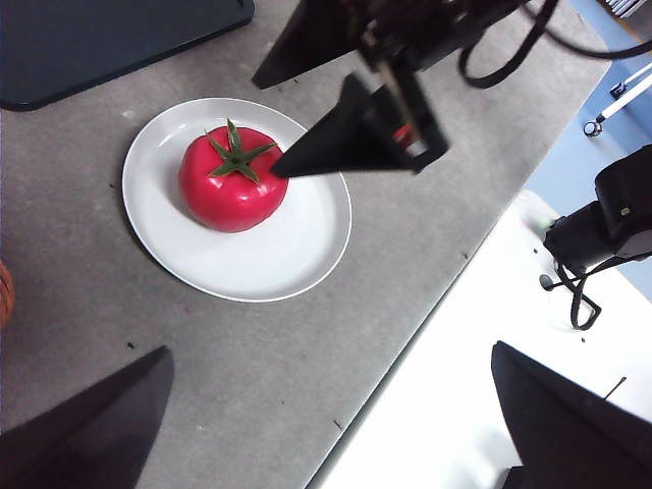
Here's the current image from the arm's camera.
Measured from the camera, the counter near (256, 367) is 34 cm away.
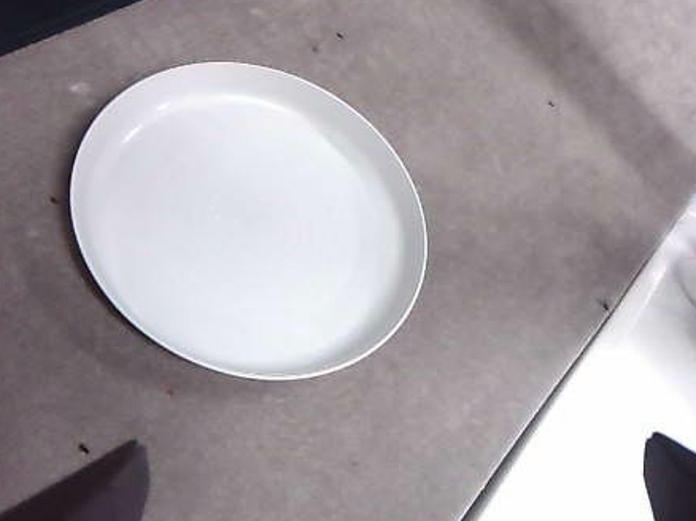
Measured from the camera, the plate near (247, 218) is 40 cm away.
